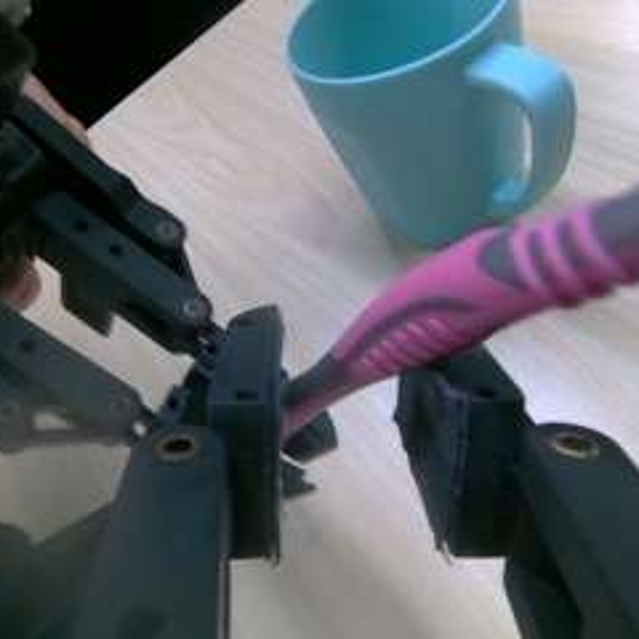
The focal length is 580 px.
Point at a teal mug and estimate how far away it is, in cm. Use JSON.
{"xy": [422, 78], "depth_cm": 18.9}
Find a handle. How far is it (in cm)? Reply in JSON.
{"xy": [512, 73], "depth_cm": 17.8}
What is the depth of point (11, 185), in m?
0.134
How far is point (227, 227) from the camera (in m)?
0.342
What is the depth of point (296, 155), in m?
0.351
